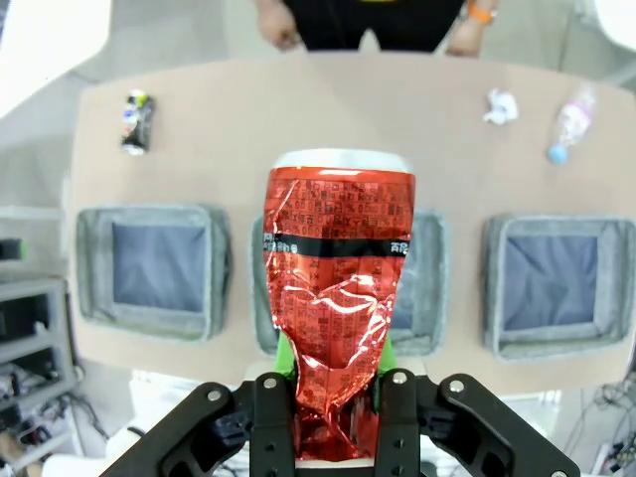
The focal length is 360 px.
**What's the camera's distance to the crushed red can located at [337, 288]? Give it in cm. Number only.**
10.1

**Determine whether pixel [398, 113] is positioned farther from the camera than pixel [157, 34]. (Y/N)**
N.

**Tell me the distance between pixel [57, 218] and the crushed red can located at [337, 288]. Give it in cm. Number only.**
190.2

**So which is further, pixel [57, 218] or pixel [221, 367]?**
pixel [57, 218]

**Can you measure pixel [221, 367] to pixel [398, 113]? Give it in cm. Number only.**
54.3

